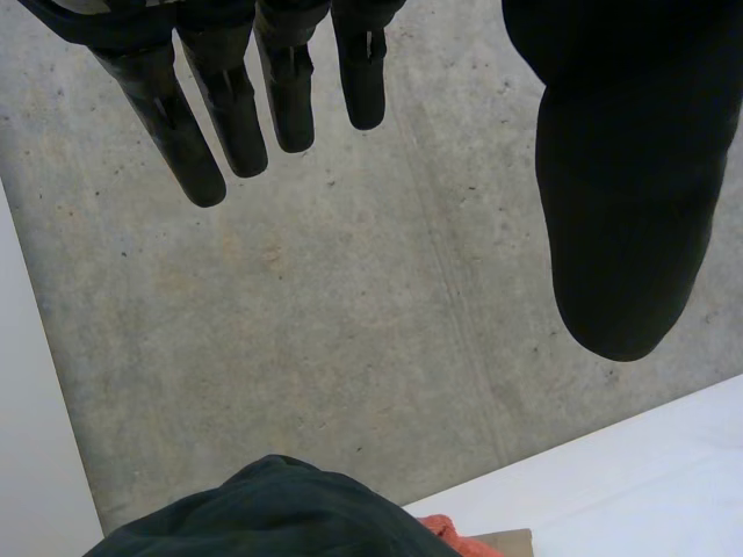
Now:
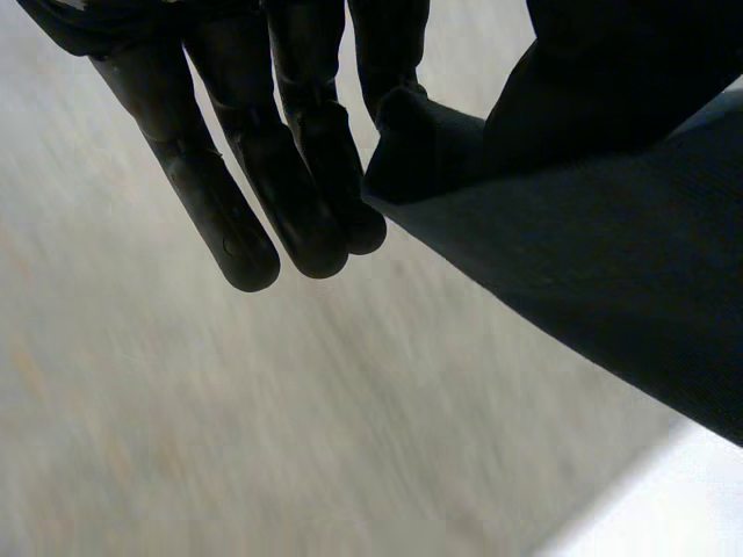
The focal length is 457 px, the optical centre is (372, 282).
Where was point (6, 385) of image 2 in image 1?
[153, 177]
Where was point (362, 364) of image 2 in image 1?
[451, 241]
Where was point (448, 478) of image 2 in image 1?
[502, 360]
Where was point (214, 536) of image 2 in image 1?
[295, 347]
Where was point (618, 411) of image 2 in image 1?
[673, 350]
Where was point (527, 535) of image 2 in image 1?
[557, 428]
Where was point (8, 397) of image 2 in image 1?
[153, 187]
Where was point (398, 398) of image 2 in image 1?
[476, 280]
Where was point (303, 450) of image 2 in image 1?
[383, 300]
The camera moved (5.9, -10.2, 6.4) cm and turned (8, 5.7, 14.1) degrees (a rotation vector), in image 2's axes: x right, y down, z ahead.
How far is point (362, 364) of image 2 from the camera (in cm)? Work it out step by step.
Match in image 1: (451, 241)
Lens distortion: small
With the camera's turn undone = (451, 241) rotated by (-8, -5.7, -14.1) degrees = (401, 292)
Parallax in y = 292 - 364 = -72 px
Pixels from centre = 292 - 282 = 10 px
Depth = (focal length × move down - pixels from centre × move ahead) / parallax = (457 × (-10.2) - 10 × 6.4) / (-72) = (-4661.4 - 64) / (-72) = -4725.4 / (-72) = 65.6 cm
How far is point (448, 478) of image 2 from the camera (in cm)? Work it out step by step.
Match in image 1: (502, 360)
Lens distortion: small
With the camera's turn undone = (502, 360) rotated by (-8, -5.7, -14.1) degrees = (480, 395)
Parallax in y = 395 - 478 = -83 px
Pixels from centre = 395 - 282 = 113 px
Depth = (focal length × move down - pixels from centre × move ahead) / parallax = (457 × (-10.2) - 113 × 6.4) / (-83) = (-4661.4 - 723.2) / (-83) = -5384.6 / (-83) = 64.9 cm
